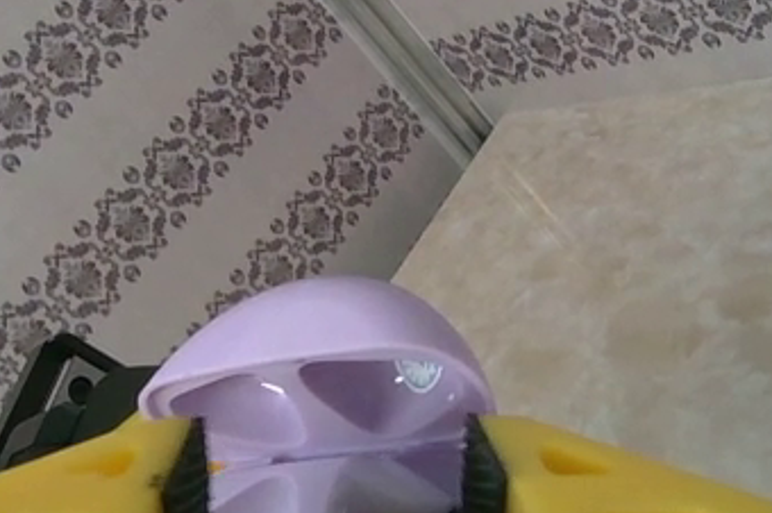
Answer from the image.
(1) Distance, please: fingertips to the open case at 323,446. (Unit: cm) Format: JSON
Solution: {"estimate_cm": 2.0}
